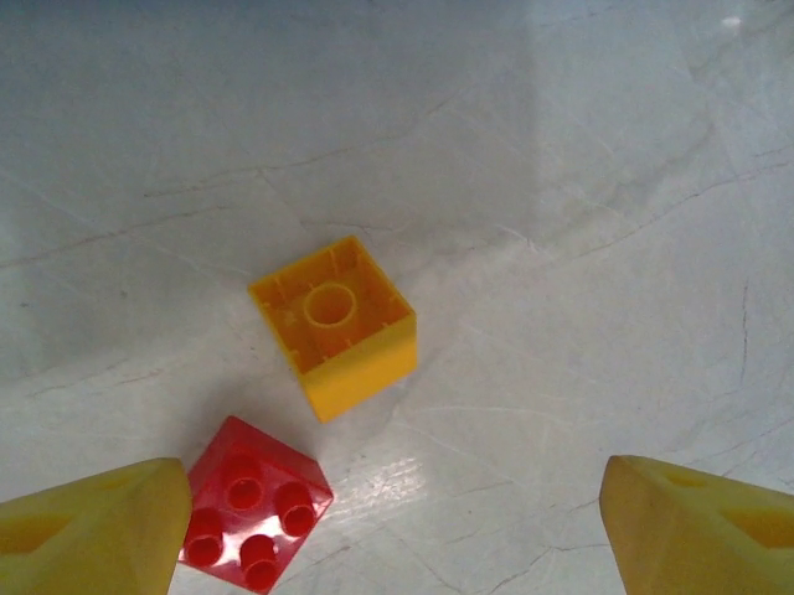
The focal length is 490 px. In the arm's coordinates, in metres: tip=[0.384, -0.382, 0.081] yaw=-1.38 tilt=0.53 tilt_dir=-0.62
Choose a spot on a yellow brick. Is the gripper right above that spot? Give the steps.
Yellow brick: pixel (343, 325)
Going straight down, the gripper lands at: (335, 419)
Gap right in the image ≈ -0.001 m
Gap up in the image ≈ 0.027 m
Image right, in the arm's axes = (cos(yaw), sin(yaw)) = (cos(-1.38), sin(-1.38)) = (0.190, -0.982)
Image up, in the arm's axes = (-sin(yaw), cos(yaw)) = (0.982, 0.190)
Move = gap right × image right + gap up × image up = -0.001 × (0.190, -0.982) + 0.027 × (0.982, 0.190) = (0.026, 0.006) m
New position = tip + move = (0.384, -0.382) + (0.026, 0.006) = (0.410, -0.376) m
Length of the move = √(0.026² + 0.006²) = 0.027 m
Lined up (within 0.02 m)? 0.027 ≥ 0.02, so no
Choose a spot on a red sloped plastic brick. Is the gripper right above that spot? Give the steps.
Red sloped plastic brick: pixel (263, 495)
Going straight down, the gripper lands at: (335, 419)
Gap right in the image ≈ -0.020 m
Gap up in the image ≈ -0.014 m
Image right, in the arm's axes = (cos(yaw), sin(yaw)) = (cos(-1.38), sin(-1.38)) = (0.190, -0.982)
Image up, in the arm's axes = (-sin(yaw), cos(yaw)) = (0.982, 0.190)
Move = gap right × image right + gap up × image up = -0.020 × (0.190, -0.982) + (-0.014) × (0.982, 0.190) = (-0.018, 0.017) m
New position = tip + move = (0.384, -0.382) + (-0.018, 0.017) = (0.366, -0.365) m
Length of the move = √((-0.018)² + 0.017²) = 0.025 m
Lined up (within 0.02 m)? 0.025 ≥ 0.02, so no
